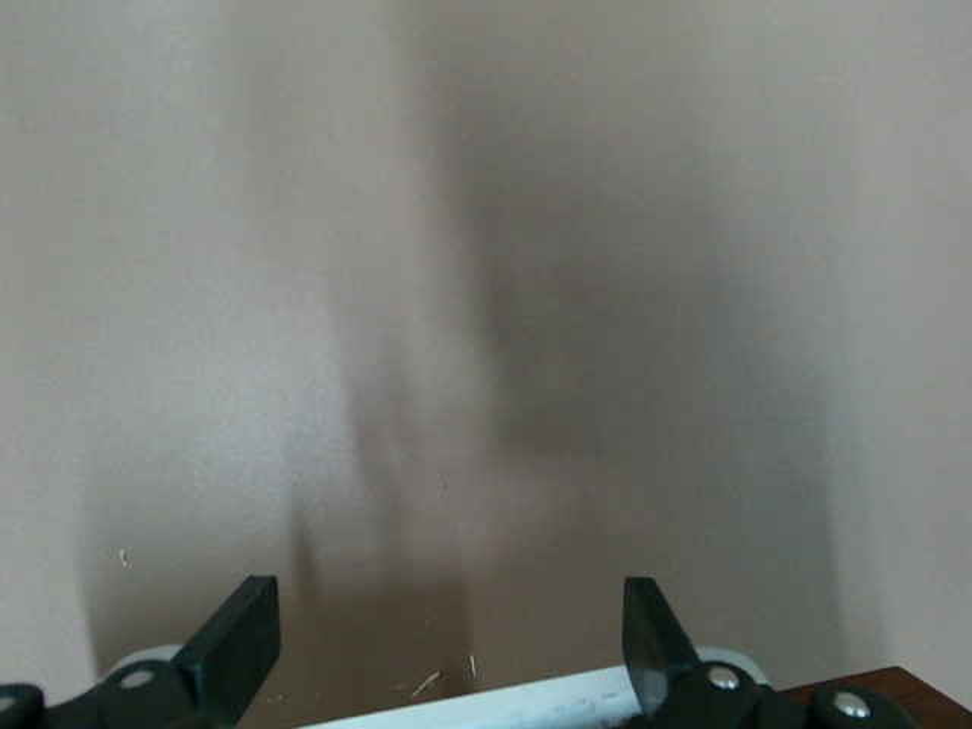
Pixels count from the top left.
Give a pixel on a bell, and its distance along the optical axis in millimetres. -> Can't see any bell.
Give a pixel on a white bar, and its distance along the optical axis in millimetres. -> column 517, row 702, 158 millimeters
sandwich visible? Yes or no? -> No.
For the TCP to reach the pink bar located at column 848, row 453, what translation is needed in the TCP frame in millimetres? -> Not in frame.
